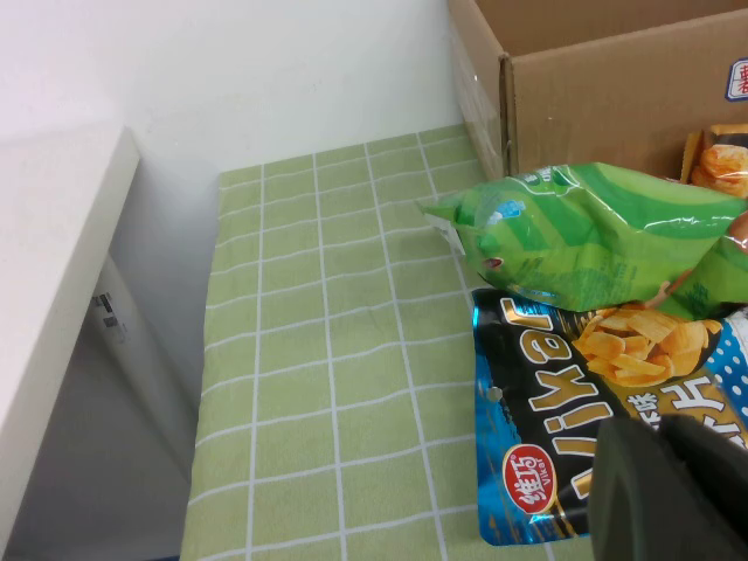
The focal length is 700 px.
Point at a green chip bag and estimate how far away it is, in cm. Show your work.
Pixel: (590, 236)
Endpoints: (581, 309), (590, 163)
Span in the image = √((590 − 581)² + (309 − 163)²) = 146 px
Real span ≈ 7.2 cm
Depth = focal length × real span ÷ span in the image = 700 × 7.2 ÷ 146 = 34.5 cm
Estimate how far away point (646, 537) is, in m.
0.077
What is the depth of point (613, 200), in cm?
33.3
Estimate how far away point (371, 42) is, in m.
0.599
